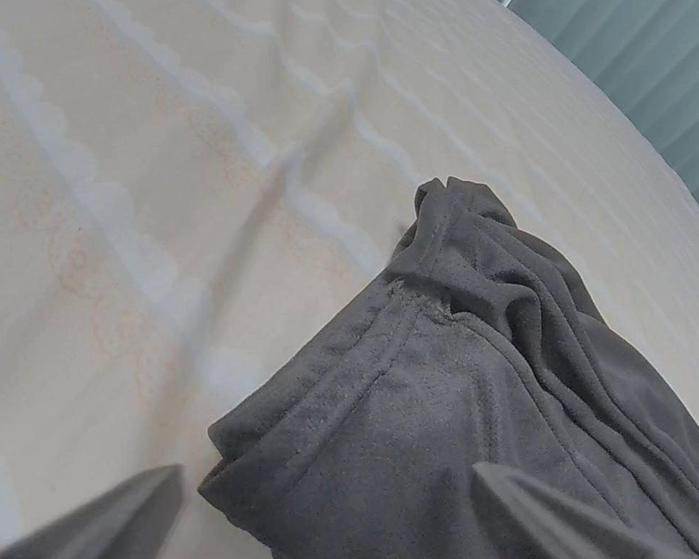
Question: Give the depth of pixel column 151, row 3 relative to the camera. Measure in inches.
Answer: About 7.7 inches

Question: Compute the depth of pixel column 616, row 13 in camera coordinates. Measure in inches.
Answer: About 39.9 inches

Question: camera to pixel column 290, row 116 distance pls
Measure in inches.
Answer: About 7.4 inches

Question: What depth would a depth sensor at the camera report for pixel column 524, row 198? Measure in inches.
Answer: About 10.3 inches

